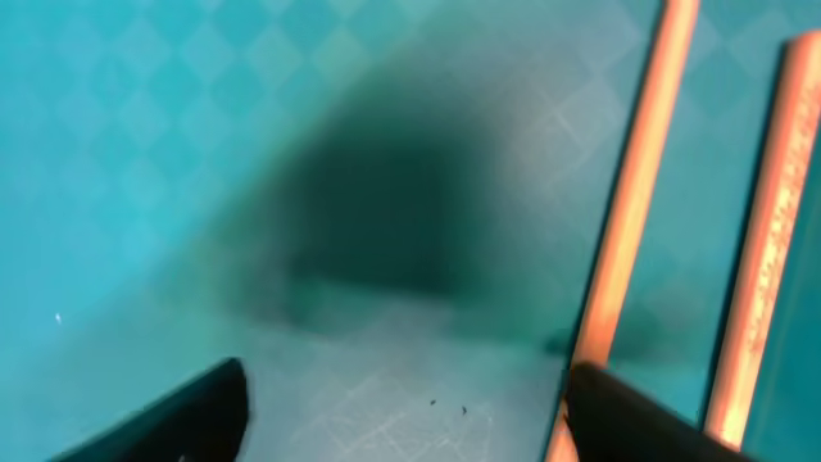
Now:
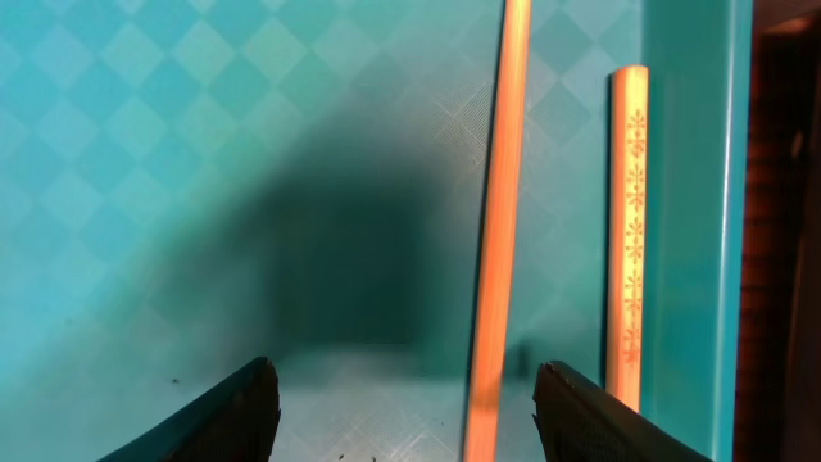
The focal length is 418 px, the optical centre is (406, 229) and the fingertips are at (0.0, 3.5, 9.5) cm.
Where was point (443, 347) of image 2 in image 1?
[533, 311]
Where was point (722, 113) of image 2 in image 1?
out of view
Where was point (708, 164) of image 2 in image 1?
out of view
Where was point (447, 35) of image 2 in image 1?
out of view
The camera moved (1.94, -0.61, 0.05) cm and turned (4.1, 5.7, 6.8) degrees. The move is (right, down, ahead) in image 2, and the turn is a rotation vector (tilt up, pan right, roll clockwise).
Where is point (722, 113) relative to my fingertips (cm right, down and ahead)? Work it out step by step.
Same point in image 1: out of view, so can't triangulate
Depth ~ 9.0 cm
Right of the camera = (x - centre x) * depth / focal length = (722 - 406) * 9.0 / 418 = 6.8 cm
Down from the camera = (y - centre y) * depth / focal length = (113 - 229) * 9.0 / 418 = -2.5 cm
Offset = (right, down, depth) - fingertips = (6.8, -2.5, 9.0) - (0.0, 3.5, 9.5) = (6.8, -6.0, -0.5) cm
Between the fingers? no
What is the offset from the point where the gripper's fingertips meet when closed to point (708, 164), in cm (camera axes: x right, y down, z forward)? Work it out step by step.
Same point in image 1: out of view, so can't triangulate
Depth ~ 9.2 cm
Right of the camera = (x - centre x) * depth / focal length = (708 - 406) * 9.2 / 418 = 6.6 cm
Down from the camera = (y - centre y) * depth / focal length = (164 - 229) * 9.2 / 418 = -1.4 cm
Offset = (right, down, depth) - fingertips = (6.6, -1.4, 9.2) - (0.0, 3.5, 9.5) = (6.6, -4.9, -0.3) cm
Between the fingers? no
